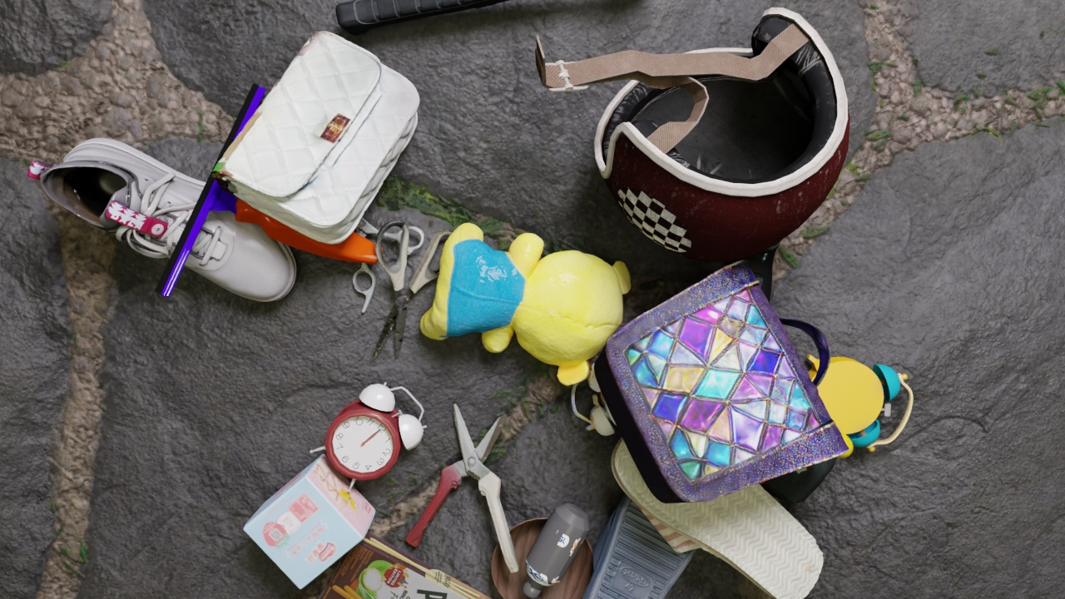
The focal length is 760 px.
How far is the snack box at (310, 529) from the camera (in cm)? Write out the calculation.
Edge pixels: (275, 564), (355, 488)
True size across the line of sight ~ 12.3 cm
Apparent size = sqrt((355 - 275)**2 + (564 - 488)**2) = 110 px
Depth = focal length * true size / apparent size = 760 * 12.3 / 110 = 85.0 cm
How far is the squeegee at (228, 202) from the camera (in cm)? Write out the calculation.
Edge pixels: (167, 260), (377, 260)
True size across the line of sight ~ 21.8 cm
Apparent size = 377 - 167 = 210 px
Depth = focal length * true size / apparent size = 760 * 21.8 / 210 = 78.9 cm
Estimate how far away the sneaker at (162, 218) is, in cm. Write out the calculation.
Edge pixels: (50, 165), (293, 285)
True size across the line of sight ~ 27.5 cm
Apparent size = sqrt((293 - 50)**2 + (285 - 165)**2) = 271 px
Depth = focal length * true size / apparent size = 760 * 27.5 / 271 = 77.1 cm
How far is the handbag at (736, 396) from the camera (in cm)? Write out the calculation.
Edge pixels: (617, 431), (826, 343)
True size across the line of sight ~ 22.7 cm
Apparent size = sqrt((826 - 617)**2 + (431 - 343)**2) = 227 px
Depth = focal length * true size / apparent size = 760 * 22.7 / 227 = 76.0 cm
